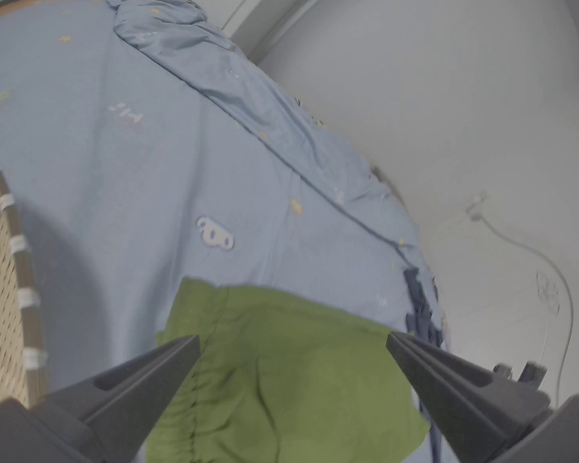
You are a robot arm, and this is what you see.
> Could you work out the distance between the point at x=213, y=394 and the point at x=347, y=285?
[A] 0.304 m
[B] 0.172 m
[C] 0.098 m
A
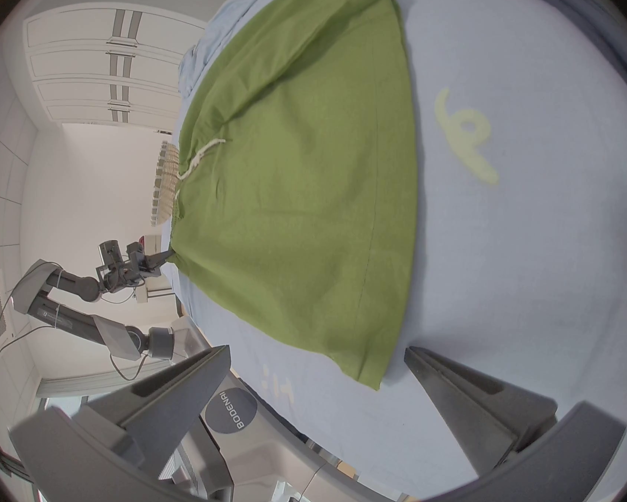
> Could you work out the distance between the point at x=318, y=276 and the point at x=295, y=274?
0.018 m
